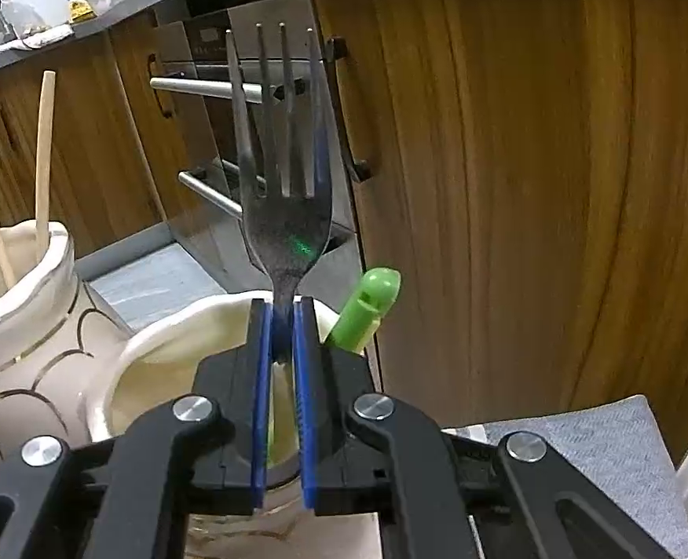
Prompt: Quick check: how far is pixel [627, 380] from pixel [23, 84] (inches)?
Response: 58.3

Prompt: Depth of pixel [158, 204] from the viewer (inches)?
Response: 58.4

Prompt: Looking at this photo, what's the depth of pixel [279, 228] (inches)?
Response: 5.0

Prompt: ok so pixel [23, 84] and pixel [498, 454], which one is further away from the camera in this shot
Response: pixel [23, 84]

